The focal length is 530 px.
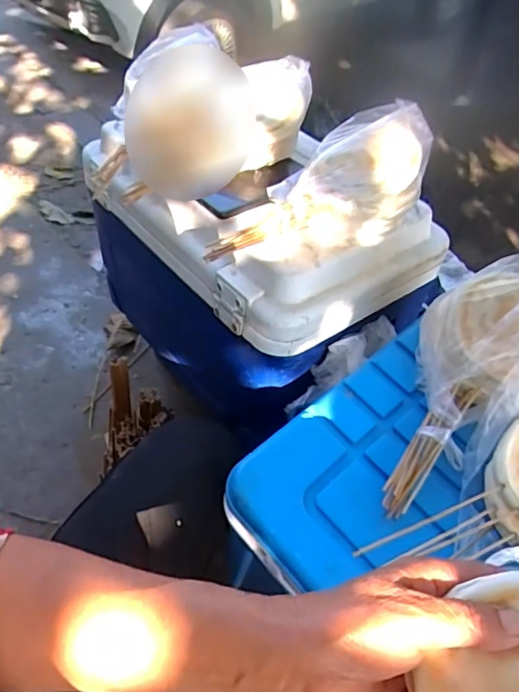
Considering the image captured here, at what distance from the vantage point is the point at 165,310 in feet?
2.669

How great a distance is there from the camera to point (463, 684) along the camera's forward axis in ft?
0.823

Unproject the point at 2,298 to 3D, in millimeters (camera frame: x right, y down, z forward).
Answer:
(-627, -115, 1301)

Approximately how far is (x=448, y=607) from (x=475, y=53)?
1847 millimetres

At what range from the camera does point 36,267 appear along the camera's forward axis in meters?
1.414

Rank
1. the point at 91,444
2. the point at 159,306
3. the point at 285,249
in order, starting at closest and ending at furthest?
the point at 285,249 < the point at 159,306 < the point at 91,444

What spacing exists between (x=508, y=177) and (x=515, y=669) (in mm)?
1888

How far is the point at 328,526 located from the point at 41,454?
0.753 meters

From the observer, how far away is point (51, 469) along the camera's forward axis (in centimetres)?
103.5

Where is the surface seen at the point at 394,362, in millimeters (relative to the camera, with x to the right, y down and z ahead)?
(149, 18, 589)

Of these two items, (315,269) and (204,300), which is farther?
(204,300)

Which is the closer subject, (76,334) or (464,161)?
(76,334)

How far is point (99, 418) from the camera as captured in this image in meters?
1.097

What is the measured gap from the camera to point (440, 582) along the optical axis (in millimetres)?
276

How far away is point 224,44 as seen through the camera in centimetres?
221.0

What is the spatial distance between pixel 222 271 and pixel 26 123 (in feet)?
5.526

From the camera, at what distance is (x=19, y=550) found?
0.971 feet

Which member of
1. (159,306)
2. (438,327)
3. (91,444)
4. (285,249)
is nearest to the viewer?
(438,327)

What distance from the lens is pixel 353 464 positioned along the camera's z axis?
1.684 feet

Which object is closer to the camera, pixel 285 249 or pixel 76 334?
pixel 285 249

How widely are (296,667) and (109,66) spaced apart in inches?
100.32

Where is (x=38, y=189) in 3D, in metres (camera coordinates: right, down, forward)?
(-0.684, -0.485, 1.653)

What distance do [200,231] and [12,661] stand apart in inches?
19.38
